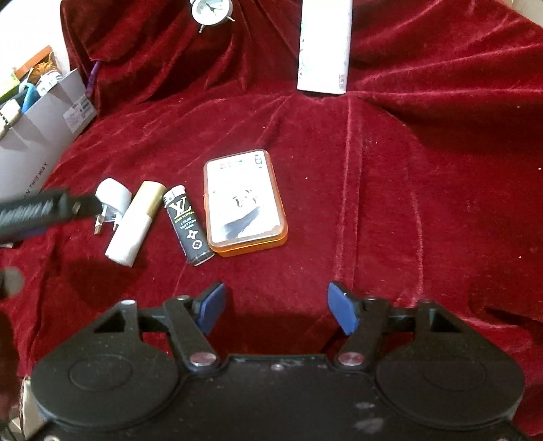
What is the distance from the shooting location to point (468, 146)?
15.8 centimetres

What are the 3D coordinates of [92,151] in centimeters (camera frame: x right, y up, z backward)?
(-26.1, 10.0, -28.4)

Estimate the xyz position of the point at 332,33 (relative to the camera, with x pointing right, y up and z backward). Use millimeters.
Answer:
(65, 220, -236)

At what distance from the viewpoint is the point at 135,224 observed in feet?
0.645

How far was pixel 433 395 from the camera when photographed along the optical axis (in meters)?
0.038

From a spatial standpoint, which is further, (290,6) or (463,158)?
(290,6)

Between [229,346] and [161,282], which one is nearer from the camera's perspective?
[229,346]

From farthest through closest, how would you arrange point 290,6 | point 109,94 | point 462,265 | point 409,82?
point 109,94
point 290,6
point 409,82
point 462,265

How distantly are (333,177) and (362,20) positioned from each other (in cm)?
22.2

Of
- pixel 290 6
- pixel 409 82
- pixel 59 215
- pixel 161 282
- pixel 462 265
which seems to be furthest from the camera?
pixel 290 6

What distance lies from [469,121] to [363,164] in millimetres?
101

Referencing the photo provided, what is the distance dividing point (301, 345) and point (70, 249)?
0.249 m

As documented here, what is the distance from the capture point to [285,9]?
0.804 feet

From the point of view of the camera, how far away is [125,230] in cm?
19.5

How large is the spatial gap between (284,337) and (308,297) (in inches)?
1.18

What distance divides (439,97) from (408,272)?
0.476 ft

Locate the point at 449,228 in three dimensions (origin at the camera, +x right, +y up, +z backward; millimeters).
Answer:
(132, -5, -164)

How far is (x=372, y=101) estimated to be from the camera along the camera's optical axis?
0.236 m

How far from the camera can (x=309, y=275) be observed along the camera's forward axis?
0.167 meters

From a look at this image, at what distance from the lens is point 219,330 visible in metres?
0.155

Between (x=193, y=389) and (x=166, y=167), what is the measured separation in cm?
24.0

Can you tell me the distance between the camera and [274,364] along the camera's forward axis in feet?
0.184

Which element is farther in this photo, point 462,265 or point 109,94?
point 109,94
